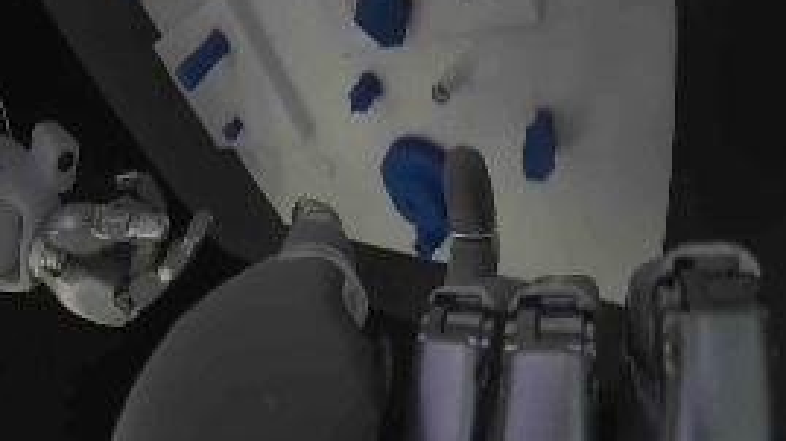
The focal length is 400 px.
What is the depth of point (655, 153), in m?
0.153
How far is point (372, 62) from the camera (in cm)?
21.6
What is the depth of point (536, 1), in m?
0.135
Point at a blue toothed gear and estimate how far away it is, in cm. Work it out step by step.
Pixel: (413, 173)
Edge pixels: (410, 138), (419, 254)
Span in the image = sqrt((419 - 410)^2 + (254 - 138)^2) = 116 px
Physical span ≈ 7.2 cm
Distance from the camera = focal length * physical span / span in the image = 400 * 7.2 / 116 = 24.8 cm
